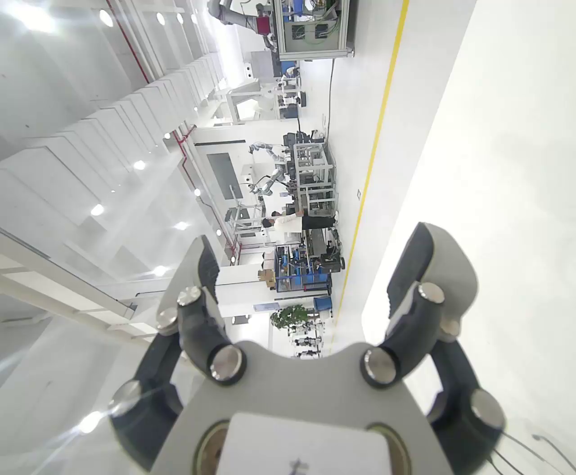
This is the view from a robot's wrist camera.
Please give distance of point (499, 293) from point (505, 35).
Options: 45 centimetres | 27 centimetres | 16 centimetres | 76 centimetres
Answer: 27 centimetres
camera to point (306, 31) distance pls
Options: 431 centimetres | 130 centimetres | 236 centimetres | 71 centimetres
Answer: 236 centimetres
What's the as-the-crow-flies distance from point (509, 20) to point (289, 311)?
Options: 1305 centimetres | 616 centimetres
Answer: 616 centimetres
